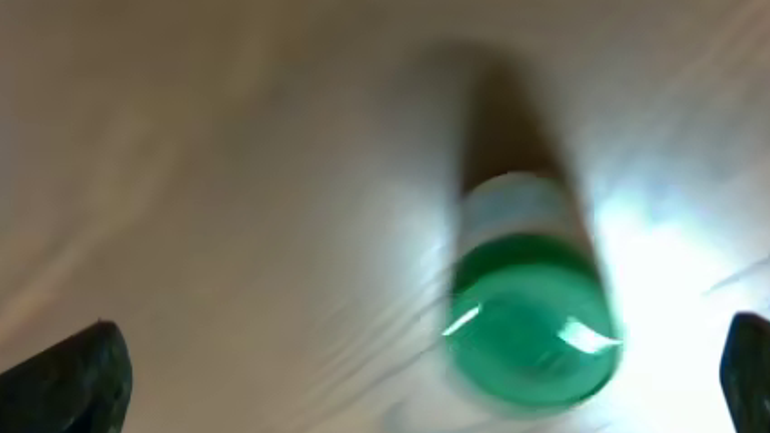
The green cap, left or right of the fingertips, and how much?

3.8 cm to the right.

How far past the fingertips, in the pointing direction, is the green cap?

7.8 cm.

